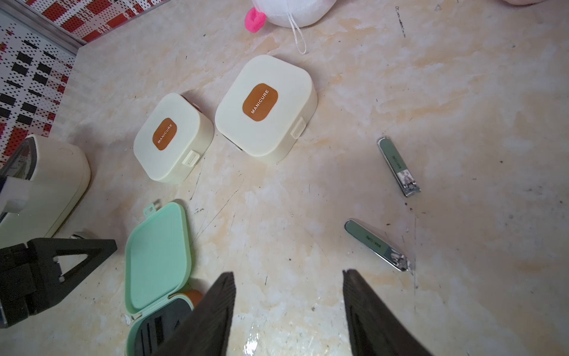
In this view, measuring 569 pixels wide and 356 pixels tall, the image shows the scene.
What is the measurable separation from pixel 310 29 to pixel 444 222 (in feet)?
0.884

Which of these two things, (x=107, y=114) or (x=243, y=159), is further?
(x=107, y=114)

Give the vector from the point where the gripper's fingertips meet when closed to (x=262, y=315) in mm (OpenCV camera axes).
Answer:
(-23, 82, 107)

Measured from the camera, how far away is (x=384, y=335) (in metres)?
0.062

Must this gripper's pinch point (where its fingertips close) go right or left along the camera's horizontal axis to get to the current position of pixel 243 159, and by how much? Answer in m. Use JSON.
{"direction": "left", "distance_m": 0.055}

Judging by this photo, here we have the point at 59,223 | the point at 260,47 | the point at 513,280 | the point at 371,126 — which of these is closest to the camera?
the point at 513,280

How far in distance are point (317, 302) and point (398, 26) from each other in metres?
0.291

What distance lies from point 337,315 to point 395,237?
0.083 metres

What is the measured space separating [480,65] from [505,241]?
14.9 cm

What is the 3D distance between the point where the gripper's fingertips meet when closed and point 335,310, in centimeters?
11.4

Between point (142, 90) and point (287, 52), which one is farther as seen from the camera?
point (142, 90)

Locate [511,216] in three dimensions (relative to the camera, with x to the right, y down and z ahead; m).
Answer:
(0.174, 0.029, 0.153)

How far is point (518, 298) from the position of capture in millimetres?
141

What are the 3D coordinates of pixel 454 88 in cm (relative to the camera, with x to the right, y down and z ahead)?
(16.3, -7.7, 19.1)

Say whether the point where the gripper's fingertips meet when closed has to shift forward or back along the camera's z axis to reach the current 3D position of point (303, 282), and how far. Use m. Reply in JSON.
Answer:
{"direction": "forward", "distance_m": 0.101}

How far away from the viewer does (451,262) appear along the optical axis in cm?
15.9

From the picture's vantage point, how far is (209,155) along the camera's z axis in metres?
0.286

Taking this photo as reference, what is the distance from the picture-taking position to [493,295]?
0.477ft

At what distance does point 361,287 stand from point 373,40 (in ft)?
0.839

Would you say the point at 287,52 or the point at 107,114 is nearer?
the point at 287,52

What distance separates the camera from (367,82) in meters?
0.225

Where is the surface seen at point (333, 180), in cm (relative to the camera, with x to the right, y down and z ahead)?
(5.1, 0.5, 21.1)

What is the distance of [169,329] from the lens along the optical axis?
0.225 meters

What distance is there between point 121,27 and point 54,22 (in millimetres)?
204

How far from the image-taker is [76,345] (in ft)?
0.938

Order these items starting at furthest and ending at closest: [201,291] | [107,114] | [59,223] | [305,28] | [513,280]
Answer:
1. [107,114]
2. [59,223]
3. [305,28]
4. [201,291]
5. [513,280]

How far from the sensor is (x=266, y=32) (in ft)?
1.010
